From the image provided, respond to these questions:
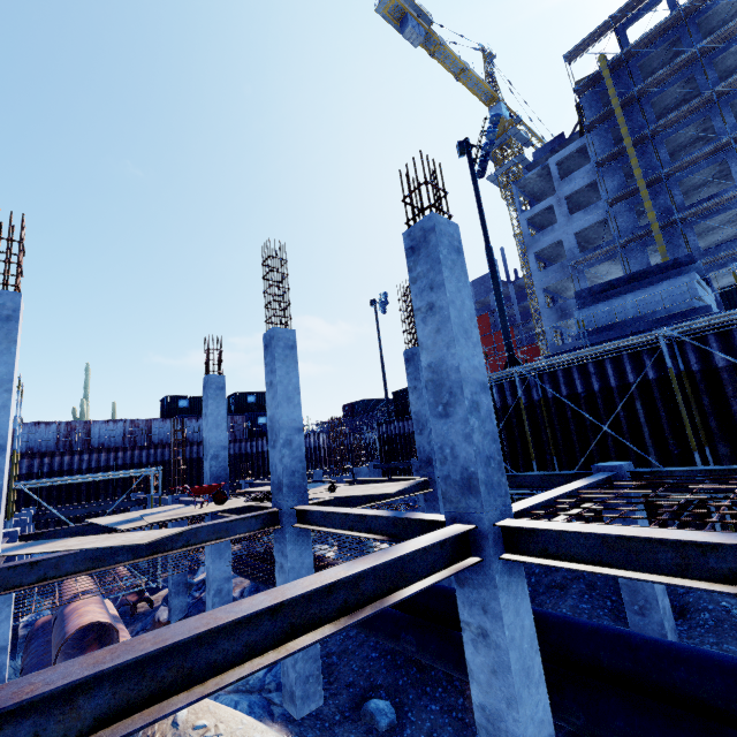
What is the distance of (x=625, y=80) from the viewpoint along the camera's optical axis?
3275cm

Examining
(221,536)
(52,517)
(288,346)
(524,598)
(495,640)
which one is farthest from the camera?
(52,517)

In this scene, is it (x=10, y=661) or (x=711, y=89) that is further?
(x=711, y=89)

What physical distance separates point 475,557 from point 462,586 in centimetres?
45

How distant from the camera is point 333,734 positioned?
25.1 feet

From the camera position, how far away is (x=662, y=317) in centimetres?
1348

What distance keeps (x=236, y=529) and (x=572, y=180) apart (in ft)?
138

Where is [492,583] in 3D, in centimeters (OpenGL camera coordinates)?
(140, -243, -417)

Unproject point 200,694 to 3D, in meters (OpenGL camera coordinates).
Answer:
(-1.05, -2.04, -2.30)

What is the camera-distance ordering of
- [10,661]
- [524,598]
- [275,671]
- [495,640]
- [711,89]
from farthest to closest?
[711,89]
[10,661]
[275,671]
[524,598]
[495,640]

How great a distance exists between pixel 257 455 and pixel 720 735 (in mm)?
32182

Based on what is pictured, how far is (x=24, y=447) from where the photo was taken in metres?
25.3

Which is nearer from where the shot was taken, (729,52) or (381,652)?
(381,652)

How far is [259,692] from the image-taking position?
9.12 metres

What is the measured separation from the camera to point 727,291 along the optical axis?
2334 centimetres

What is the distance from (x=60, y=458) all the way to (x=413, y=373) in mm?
25960

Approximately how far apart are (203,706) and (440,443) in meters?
3.83

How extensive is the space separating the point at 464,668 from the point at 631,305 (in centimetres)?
1363

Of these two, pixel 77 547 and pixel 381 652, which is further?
pixel 381 652

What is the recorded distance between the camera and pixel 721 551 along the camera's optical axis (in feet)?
9.72

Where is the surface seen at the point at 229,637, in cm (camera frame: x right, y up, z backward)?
(-98, -189, -259)

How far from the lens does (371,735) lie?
297 inches

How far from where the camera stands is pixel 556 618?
6.04m
